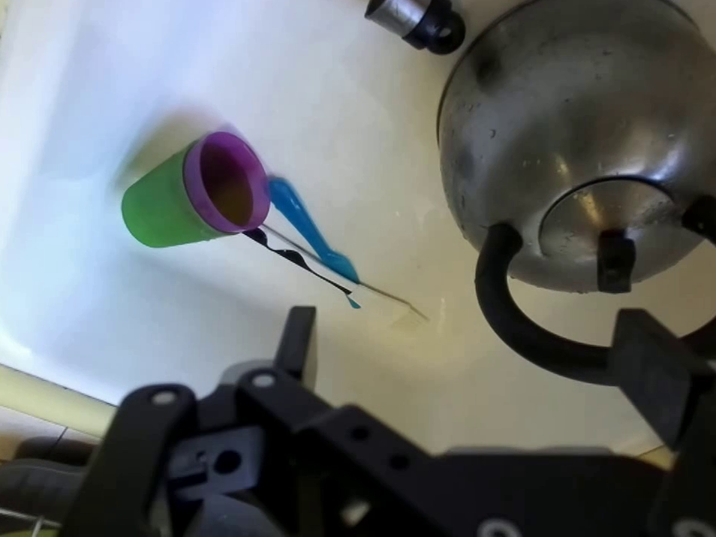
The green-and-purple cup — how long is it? 11.8 cm.
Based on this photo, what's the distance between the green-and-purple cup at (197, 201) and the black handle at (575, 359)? 27.2 cm.
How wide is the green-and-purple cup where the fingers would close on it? 6.8 cm.
